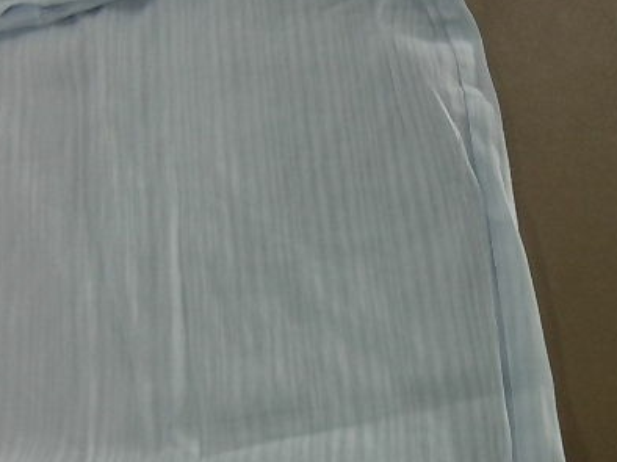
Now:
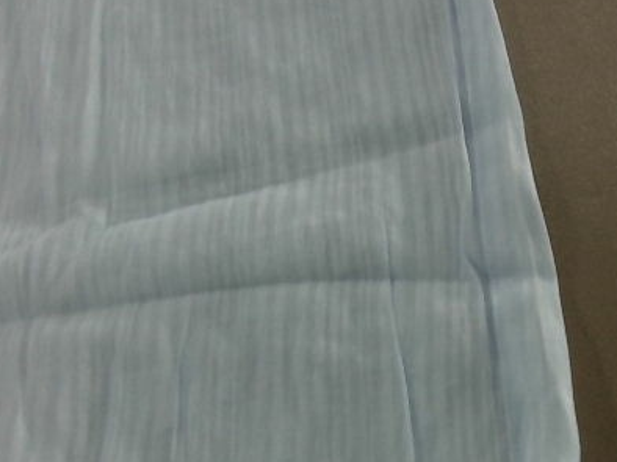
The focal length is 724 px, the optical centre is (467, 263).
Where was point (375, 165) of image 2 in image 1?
[429, 417]
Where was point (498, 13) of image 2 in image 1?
[533, 273]
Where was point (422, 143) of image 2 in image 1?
[469, 399]
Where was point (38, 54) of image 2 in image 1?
[121, 275]
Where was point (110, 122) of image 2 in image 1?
[195, 354]
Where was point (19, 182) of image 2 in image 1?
[117, 406]
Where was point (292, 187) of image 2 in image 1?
[359, 431]
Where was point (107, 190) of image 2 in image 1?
[198, 422]
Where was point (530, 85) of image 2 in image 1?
[559, 349]
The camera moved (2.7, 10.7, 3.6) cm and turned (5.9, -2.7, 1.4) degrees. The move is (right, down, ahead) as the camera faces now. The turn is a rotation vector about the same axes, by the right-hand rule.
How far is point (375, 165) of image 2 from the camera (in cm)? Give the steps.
Match in image 1: (429, 417)
Lens distortion: small
Corrected for the turn = (429, 417) rotated by (-5.9, 2.7, -1.4) degrees = (467, 497)
Shift in y = 497 - 165 = 332 px
Pixels from centre = 497 - 263 = 234 px
Depth = (focal length · move down - pixels from centre · move ahead) / shift = (724 · 10.7 - 234 · 3.6) / 332 = (7746.8 - 842.4) / 332 = 6904.4 / 332 = 20.8 cm
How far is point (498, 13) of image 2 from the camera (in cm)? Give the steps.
Match in image 1: (533, 273)
Lens distortion: small
Corrected for the turn = (533, 273) rotated by (-5.9, 2.7, -1.4) degrees = (569, 346)
Shift in y = 346 - 13 = 333 px
Pixels from centre = 346 - 263 = 83 px
Depth = (focal length · move down - pixels from centre · move ahead) / shift = (724 · 10.7 - 83 · 3.6) / 333 = (7746.8 - 298.8) / 333 = 7448 / 333 = 22.4 cm
